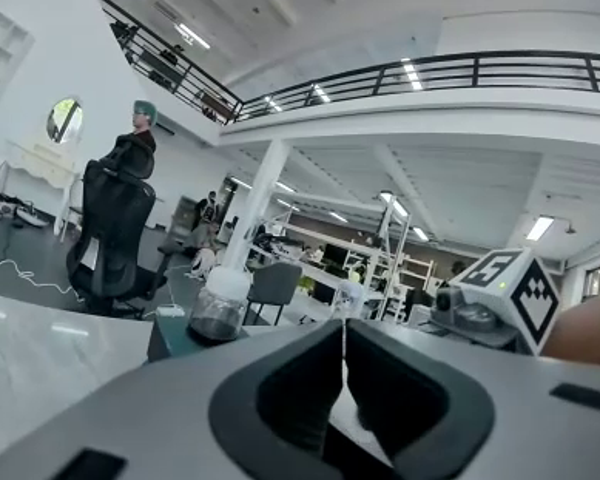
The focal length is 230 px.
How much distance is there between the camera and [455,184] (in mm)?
2978

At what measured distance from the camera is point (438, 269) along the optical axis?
5.16 metres

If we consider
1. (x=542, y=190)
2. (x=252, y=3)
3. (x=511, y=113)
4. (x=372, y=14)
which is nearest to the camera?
(x=511, y=113)

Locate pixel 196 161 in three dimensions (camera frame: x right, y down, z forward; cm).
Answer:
(-253.2, -181.4, 531.1)

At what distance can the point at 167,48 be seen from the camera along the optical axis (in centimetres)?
372.3

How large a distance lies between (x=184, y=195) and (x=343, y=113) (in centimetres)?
440.9

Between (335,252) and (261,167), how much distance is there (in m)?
3.92

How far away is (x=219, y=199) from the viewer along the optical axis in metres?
5.92

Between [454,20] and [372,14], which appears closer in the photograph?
[454,20]

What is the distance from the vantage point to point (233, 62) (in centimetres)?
603.2

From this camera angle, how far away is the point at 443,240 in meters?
5.27

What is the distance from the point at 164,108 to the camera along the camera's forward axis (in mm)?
3854

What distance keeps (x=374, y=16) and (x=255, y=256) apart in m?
4.86

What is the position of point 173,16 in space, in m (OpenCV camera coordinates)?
(-3.813, -5.819, 4.403)

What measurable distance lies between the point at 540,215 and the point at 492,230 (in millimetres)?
1940

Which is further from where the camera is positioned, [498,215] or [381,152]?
[498,215]

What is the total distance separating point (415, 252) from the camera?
18.396 feet

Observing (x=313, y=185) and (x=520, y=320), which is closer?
(x=520, y=320)

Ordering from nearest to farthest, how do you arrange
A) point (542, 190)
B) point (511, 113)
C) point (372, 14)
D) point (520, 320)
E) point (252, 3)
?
point (520, 320) < point (511, 113) < point (542, 190) < point (372, 14) < point (252, 3)

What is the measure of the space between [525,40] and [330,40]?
11.072 ft

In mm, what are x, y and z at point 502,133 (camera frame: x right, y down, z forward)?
(1596, -822, 1297)

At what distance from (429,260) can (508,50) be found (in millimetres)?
4853

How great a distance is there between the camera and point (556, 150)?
3.592 ft
